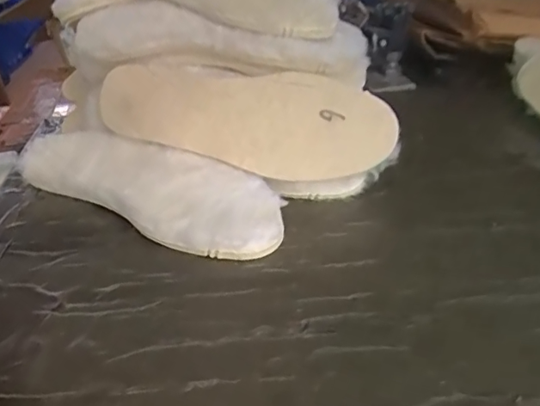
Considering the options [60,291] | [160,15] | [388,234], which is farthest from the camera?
[160,15]

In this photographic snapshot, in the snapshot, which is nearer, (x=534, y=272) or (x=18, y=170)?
(x=534, y=272)

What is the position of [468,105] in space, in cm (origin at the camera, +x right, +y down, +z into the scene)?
(26.8, -13.2, 67.3)

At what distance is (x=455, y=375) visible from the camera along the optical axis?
292 millimetres

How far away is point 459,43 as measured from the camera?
720 millimetres

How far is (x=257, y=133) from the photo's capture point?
438 mm

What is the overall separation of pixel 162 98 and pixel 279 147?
0.111m

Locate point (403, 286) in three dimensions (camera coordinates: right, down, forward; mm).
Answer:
(96, 60, 358)

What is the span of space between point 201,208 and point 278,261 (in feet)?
0.243

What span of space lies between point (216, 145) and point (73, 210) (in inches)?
5.71

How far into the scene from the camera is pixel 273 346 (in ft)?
1.027

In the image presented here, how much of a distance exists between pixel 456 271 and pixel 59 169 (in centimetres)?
35.2

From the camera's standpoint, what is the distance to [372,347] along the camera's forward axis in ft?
1.020

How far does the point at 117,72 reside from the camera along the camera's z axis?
0.447 m

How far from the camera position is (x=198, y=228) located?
0.384m

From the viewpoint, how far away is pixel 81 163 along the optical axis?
453 mm

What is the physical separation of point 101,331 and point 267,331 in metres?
0.108

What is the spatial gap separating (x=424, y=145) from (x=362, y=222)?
5.89 inches

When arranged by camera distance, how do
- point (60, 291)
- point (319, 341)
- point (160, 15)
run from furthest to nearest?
point (160, 15) → point (60, 291) → point (319, 341)

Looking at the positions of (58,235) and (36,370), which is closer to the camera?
(36,370)

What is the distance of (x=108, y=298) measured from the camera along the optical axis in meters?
0.351

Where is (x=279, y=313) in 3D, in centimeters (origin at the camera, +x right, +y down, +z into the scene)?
(0.7, 7.5, 33.8)
